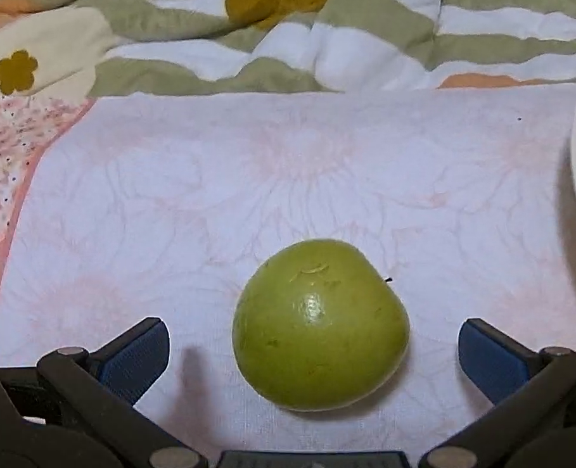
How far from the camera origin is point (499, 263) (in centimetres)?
17.9

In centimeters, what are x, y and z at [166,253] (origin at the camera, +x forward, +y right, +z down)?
(19.9, -5.2, 0.9)

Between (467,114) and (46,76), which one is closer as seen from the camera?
(467,114)

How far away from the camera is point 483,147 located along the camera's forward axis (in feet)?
0.678

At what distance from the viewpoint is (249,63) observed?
463 mm

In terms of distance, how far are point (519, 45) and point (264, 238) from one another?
1.579 feet

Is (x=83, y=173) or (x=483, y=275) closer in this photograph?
(x=483, y=275)

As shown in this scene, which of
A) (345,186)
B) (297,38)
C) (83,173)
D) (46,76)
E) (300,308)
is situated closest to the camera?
(300,308)

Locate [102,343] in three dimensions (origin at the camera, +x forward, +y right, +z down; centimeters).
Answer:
(18.2, -7.7, 4.6)

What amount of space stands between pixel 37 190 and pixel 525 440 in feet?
0.790

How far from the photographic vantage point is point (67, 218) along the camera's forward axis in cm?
21.3

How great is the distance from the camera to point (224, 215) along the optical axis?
0.670 ft

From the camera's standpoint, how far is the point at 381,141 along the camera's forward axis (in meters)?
0.216

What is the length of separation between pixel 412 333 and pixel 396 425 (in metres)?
0.036

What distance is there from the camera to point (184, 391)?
0.170 meters

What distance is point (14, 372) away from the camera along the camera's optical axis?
0.280 feet

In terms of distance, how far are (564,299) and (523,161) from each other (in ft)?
0.228

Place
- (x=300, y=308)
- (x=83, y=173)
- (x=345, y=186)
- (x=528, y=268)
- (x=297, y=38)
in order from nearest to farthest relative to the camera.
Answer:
1. (x=300, y=308)
2. (x=528, y=268)
3. (x=345, y=186)
4. (x=83, y=173)
5. (x=297, y=38)

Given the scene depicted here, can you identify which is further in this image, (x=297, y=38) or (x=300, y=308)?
(x=297, y=38)

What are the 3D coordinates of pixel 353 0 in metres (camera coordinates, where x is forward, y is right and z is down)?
(0.476, 0.070, -0.257)

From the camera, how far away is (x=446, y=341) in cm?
16.7

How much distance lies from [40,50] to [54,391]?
2.026 ft

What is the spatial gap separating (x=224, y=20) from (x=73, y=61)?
0.208 m
